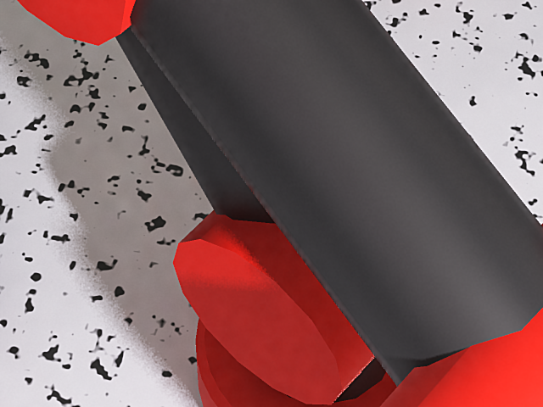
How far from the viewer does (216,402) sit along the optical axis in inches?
23.70

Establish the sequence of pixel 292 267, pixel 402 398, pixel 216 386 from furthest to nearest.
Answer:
pixel 216 386 → pixel 292 267 → pixel 402 398

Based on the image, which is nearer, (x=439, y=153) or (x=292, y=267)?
(x=439, y=153)

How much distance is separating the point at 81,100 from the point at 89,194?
5.9cm

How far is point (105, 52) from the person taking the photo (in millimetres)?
749

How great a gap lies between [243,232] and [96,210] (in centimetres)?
19.5

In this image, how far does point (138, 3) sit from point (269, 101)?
0.184 ft

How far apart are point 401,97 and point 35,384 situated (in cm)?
28.5

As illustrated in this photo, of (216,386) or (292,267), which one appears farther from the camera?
(216,386)

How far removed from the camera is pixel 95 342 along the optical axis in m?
0.653

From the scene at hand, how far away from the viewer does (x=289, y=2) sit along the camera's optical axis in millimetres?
427

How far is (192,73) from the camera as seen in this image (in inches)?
17.24

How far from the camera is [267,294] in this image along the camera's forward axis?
0.511 m

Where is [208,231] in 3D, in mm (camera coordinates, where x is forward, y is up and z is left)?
(521, -10, 23)

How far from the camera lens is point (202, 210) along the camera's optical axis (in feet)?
2.278

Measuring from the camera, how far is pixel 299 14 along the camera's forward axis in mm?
426

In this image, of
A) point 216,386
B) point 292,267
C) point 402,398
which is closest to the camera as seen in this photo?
point 402,398

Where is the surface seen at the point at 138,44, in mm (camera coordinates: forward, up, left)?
(482, 54, 45)

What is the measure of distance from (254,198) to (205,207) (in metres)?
0.189

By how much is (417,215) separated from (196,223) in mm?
292

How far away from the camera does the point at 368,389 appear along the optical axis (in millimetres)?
603

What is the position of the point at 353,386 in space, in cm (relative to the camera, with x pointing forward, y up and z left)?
(59.0, -7.5, -3.4)
